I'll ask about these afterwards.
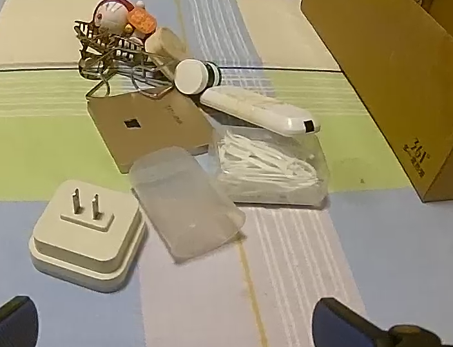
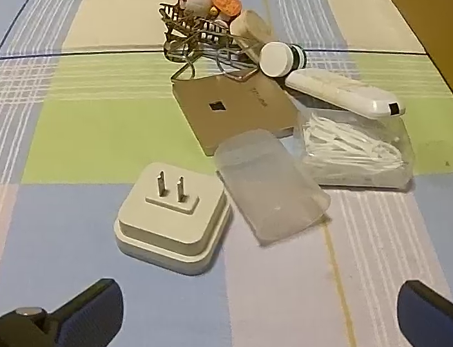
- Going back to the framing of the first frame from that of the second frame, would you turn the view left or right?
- right
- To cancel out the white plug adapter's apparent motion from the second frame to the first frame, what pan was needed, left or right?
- left
